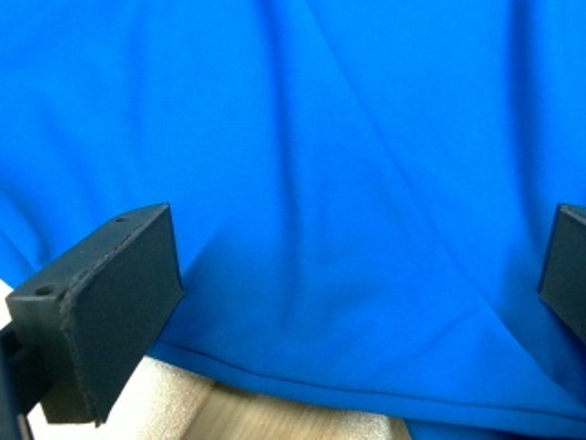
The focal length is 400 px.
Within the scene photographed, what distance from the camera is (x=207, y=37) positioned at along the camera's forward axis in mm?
165

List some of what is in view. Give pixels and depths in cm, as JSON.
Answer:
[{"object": "blue fabric", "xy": [352, 138], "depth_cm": 14.3}]

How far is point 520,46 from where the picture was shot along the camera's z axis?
0.462 feet

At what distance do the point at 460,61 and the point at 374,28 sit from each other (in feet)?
0.118

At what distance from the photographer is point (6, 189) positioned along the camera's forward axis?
155mm

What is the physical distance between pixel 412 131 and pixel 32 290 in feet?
0.408

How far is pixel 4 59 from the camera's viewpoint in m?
0.171

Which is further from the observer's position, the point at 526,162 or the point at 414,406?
the point at 526,162

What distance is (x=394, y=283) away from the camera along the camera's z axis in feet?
0.407

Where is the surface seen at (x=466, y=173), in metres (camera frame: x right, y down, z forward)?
(0.062, -0.017, 0.136)

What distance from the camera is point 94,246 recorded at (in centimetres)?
7.8

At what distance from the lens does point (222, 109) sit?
0.157 m

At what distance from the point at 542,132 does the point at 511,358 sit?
3.24 inches

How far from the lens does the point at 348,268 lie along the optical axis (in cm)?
12.9

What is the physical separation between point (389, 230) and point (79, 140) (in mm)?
122

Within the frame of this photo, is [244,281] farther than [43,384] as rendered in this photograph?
Yes

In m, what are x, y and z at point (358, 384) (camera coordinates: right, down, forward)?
(0.019, 0.048, 0.115)

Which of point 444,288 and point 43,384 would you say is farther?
point 444,288
